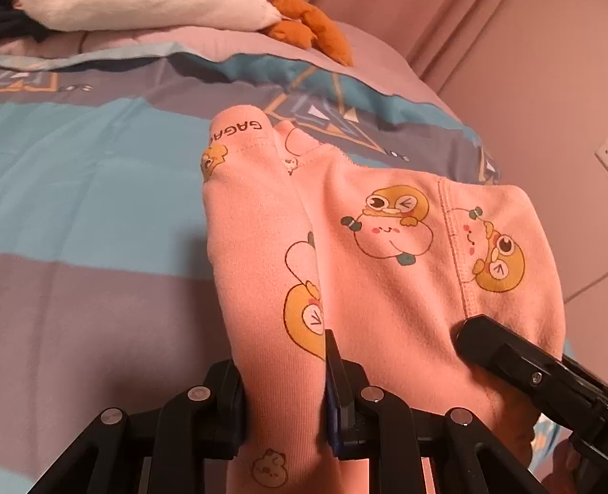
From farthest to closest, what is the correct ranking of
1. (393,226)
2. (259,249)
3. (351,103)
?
(351,103)
(393,226)
(259,249)

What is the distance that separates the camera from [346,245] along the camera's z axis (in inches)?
5.43

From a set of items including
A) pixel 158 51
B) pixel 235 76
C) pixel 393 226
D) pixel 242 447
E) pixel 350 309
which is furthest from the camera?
pixel 235 76

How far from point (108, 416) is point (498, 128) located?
1.53m

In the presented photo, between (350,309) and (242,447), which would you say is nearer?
(242,447)

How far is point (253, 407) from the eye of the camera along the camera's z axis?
7.8 cm

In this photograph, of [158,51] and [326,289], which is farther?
[158,51]

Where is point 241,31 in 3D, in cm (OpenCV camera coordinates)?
(-12.4, -45.8, 49.4)

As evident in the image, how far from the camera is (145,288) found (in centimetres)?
19.3

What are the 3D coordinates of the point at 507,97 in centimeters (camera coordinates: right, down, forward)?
(94.2, -70.0, 100.3)

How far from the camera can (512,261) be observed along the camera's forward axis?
0.424ft

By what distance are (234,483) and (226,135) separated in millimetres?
141

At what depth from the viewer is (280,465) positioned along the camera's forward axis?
0.07m

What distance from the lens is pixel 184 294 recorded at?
205 millimetres

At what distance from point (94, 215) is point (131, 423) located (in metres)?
0.21

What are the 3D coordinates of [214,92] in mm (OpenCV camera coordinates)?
(-140, -250, 414)

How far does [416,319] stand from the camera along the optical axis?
0.402 ft

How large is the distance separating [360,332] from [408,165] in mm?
486

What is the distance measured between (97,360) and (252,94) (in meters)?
0.45

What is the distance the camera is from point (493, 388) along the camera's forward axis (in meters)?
0.10

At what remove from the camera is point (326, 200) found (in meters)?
0.15

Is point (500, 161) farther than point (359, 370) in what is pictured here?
Yes
